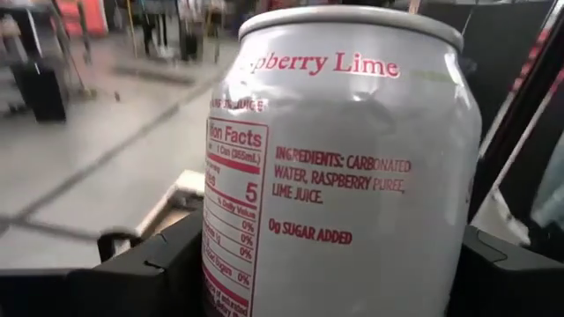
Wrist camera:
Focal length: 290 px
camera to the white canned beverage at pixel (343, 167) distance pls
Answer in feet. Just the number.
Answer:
0.2
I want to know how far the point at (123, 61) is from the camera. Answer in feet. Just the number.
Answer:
16.9
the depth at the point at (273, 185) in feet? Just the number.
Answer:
0.2
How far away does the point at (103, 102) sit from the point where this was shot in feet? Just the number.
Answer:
11.8
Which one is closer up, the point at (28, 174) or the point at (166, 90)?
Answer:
point at (28, 174)
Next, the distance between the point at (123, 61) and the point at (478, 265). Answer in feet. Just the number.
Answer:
20.3
